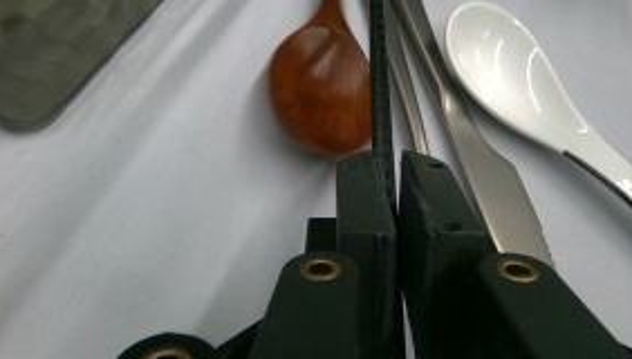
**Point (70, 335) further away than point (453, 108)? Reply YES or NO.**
NO

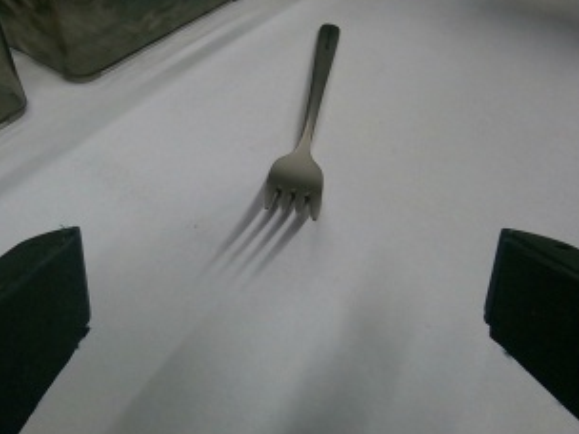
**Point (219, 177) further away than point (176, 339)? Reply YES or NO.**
YES

